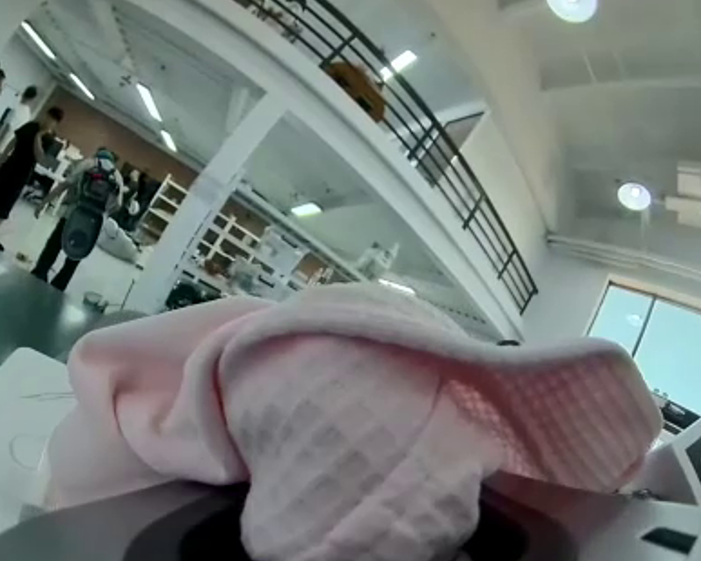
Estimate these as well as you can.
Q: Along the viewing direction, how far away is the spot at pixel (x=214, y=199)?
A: Around 216.7cm.
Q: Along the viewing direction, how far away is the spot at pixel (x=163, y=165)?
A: Around 590.8cm.
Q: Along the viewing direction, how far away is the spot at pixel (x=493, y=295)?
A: Around 401.1cm.
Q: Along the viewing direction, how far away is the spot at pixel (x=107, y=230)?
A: Around 402.1cm.
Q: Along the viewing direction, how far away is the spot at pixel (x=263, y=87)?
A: Around 213.0cm.
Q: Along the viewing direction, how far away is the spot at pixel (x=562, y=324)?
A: Around 423.1cm.
